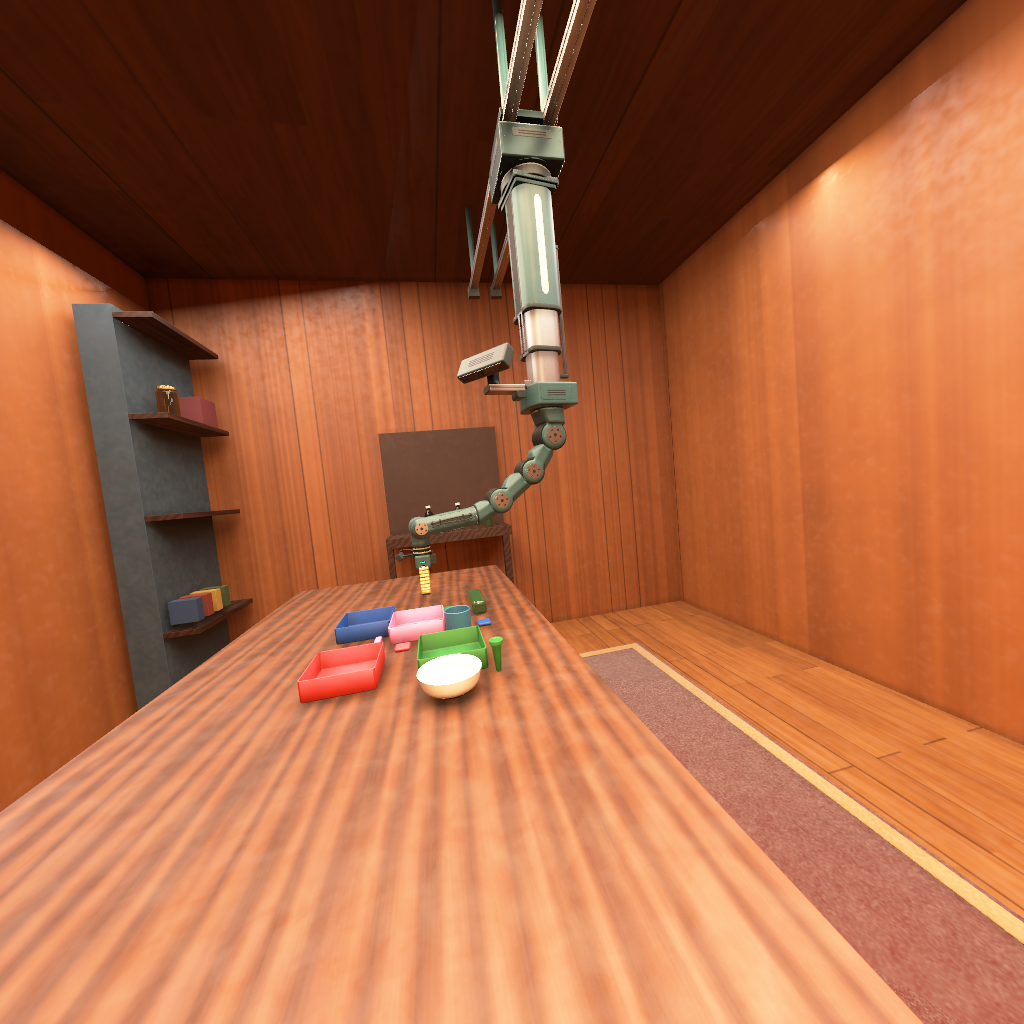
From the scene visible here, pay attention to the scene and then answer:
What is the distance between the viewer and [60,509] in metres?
1.843

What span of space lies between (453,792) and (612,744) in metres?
0.250

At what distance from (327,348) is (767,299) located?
3.000 metres

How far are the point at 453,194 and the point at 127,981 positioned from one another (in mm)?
2834

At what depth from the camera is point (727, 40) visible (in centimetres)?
149.8

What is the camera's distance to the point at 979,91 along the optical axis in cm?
143.5

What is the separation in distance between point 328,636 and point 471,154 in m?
2.298

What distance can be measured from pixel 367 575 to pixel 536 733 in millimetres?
2620

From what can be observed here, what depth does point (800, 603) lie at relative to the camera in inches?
93.63

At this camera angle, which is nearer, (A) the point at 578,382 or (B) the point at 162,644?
(B) the point at 162,644

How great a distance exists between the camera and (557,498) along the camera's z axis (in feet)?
10.771

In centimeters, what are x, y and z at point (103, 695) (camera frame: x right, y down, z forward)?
(-209.0, 93.9, 196.3)

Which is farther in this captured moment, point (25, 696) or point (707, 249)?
point (707, 249)

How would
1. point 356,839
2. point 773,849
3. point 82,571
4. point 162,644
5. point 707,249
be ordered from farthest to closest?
1. point 707,249
2. point 162,644
3. point 82,571
4. point 773,849
5. point 356,839

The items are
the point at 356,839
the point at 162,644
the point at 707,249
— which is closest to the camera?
the point at 356,839

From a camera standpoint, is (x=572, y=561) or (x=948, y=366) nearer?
(x=948, y=366)

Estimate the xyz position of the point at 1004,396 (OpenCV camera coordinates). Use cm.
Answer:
(186.9, -43.8, 145.6)

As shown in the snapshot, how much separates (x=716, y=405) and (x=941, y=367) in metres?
1.303

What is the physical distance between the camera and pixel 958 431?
5.221ft

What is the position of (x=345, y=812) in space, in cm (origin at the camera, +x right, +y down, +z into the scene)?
(-22.6, 40.7, 52.0)

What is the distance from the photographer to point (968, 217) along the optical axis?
1.498 metres

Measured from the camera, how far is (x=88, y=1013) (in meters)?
0.331

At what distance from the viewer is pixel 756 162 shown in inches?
83.39
